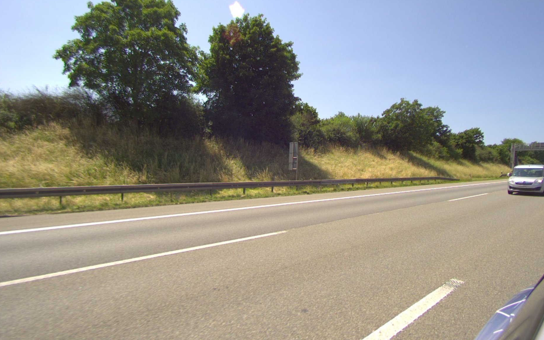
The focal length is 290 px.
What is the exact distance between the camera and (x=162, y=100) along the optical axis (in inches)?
799

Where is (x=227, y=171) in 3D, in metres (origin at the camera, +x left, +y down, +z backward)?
(3.01, 0.08, -19.79)

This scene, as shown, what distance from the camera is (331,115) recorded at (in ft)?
143

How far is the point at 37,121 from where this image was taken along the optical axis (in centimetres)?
1701

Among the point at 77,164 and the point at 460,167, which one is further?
the point at 460,167

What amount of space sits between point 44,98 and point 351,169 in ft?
85.2

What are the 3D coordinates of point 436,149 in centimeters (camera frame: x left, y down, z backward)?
(-3103, -374, -5511)

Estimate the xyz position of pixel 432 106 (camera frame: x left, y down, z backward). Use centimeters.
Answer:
(-3373, -1288, -6143)

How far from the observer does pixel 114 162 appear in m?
15.7

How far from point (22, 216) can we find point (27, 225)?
211cm

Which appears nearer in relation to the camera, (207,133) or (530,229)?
(530,229)

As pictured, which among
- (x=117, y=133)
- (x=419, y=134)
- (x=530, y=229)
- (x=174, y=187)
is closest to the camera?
(x=530, y=229)

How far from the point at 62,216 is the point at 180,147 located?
40.6 feet

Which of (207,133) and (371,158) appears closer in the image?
(207,133)

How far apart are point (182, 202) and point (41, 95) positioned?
13030mm

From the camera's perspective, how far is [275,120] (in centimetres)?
2510

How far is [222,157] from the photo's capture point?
21805 millimetres

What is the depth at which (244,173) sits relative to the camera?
2022cm

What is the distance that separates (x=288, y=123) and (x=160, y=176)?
1413cm

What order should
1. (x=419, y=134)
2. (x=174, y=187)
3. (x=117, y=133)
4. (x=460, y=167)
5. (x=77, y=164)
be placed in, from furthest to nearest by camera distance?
(x=460, y=167)
(x=419, y=134)
(x=117, y=133)
(x=77, y=164)
(x=174, y=187)

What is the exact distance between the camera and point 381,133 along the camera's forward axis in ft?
150

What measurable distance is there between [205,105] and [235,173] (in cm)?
896

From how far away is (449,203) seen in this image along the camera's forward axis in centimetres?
1259
